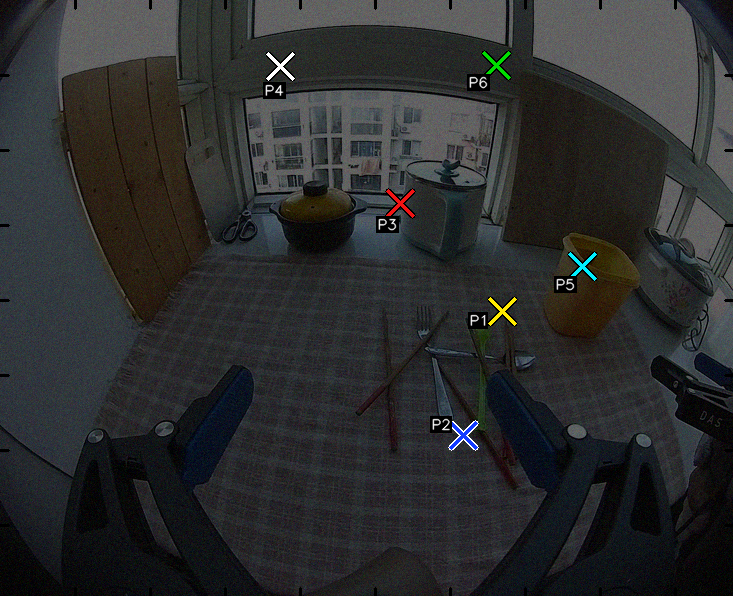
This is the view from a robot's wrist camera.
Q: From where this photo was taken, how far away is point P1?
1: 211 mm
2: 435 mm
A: 2
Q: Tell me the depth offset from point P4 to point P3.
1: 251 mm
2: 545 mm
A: 1
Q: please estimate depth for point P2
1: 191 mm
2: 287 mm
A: 2
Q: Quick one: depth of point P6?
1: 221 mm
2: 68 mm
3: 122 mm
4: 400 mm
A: 4
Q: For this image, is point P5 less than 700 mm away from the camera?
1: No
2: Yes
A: 2
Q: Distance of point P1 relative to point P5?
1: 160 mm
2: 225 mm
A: 1
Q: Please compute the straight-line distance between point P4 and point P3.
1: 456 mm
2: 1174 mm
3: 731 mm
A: 1
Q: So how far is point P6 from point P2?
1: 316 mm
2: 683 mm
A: 2
